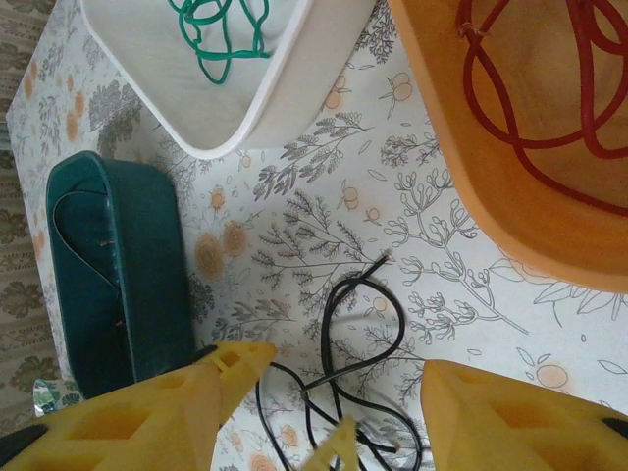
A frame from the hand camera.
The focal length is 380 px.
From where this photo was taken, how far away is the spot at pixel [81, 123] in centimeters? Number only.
48.1
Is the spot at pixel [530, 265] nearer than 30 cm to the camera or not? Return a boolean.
true
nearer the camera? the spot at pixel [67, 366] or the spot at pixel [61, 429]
spot at pixel [61, 429]
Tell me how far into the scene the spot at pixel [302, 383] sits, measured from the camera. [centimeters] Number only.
27.9
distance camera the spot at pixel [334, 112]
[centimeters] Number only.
23.8
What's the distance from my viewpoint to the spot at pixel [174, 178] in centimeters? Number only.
36.0
